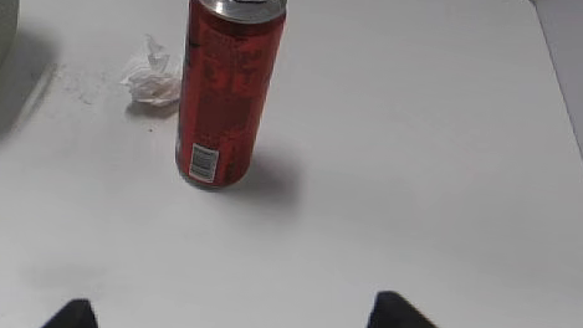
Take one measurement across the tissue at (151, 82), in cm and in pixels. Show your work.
Physical size ≈ 4.3 cm
Endpoints: (139, 101), (170, 55)
Size in pixels = √((170 − 139)² + (101 − 55)²) = 55 px
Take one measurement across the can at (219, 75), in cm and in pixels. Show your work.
Physical size ≈ 5.3 cm
Endpoints: (184, 72), (269, 80)
Size in pixels = √((269 − 184)² + (80 − 72)²) = 85 px
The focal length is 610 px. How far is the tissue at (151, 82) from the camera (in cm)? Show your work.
Distance = focal length × physical size / size in pixels = 610 × 4.3 / 55 = 47.7 cm
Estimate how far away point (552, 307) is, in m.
0.43
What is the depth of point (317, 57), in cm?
55.4
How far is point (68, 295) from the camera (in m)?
0.38
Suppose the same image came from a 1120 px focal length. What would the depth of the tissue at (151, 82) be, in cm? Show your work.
Distance = focal length × physical size / size in pixels = 1120 × 4.3 / 55 = 87.6 cm
